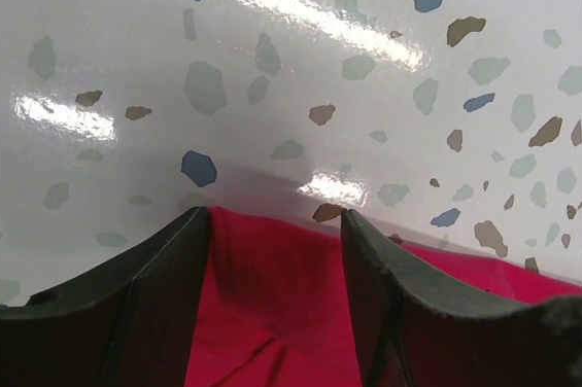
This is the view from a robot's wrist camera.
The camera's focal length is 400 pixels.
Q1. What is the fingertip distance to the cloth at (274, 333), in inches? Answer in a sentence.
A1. Distance from the claw tips to the cloth at (274, 333) is estimated at 2.5 in.

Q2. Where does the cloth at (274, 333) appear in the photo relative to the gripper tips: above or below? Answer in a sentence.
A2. In the photo, the cloth at (274, 333) is below the gripper tips.

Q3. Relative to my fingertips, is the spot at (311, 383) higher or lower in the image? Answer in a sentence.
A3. In the image, the spot at (311, 383) appears lower than the fingertips.

